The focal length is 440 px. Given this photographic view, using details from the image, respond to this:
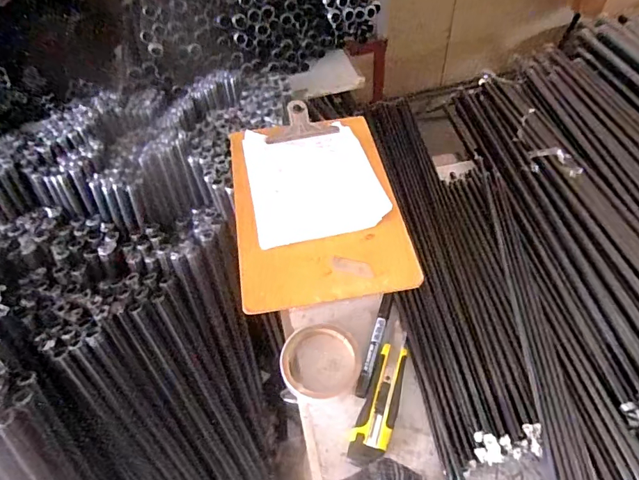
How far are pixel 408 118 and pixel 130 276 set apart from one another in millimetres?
545

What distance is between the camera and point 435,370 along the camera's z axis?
1.670ft

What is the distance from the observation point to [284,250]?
502mm

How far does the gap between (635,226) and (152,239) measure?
71.2 centimetres

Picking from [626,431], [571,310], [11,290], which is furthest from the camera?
[11,290]

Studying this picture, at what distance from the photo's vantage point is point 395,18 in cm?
192.2

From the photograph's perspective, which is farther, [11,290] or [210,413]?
[210,413]

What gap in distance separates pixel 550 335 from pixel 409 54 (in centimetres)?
182.5

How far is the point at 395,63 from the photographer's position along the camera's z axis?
2081 mm

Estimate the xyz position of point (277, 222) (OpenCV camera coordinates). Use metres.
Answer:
(-0.049, -0.020, 0.523)

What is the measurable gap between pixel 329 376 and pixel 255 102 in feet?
1.648

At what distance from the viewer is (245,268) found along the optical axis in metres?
0.484

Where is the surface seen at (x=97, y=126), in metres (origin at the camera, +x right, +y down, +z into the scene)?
(-0.385, -0.196, 0.776)

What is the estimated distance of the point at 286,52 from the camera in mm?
883

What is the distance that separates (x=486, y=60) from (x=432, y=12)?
0.333m

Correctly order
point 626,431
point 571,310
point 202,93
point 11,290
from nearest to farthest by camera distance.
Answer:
point 626,431, point 571,310, point 11,290, point 202,93

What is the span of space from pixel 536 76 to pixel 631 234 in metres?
0.371

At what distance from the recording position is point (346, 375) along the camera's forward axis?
526mm

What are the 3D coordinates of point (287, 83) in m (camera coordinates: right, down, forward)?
(-0.058, -0.288, 0.821)

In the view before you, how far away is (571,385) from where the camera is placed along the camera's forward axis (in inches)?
18.70

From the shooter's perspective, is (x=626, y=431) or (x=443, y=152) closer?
(x=626, y=431)

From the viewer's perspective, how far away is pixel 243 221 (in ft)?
1.730

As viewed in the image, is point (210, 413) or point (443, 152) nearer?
point (443, 152)
